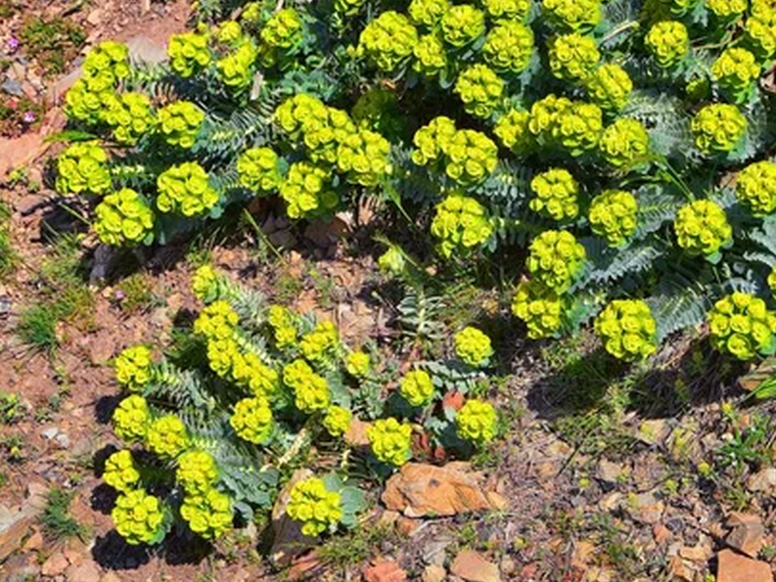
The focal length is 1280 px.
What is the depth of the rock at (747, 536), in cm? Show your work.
Endpoints: (749, 515), (749, 556)
Real size ≈ 13.3 cm
Apparent size = 556 − 515 = 41 px
Distance from the camera = focal length × real size ÷ apparent size = 1280 × 13.3 ÷ 41 = 415.2 cm
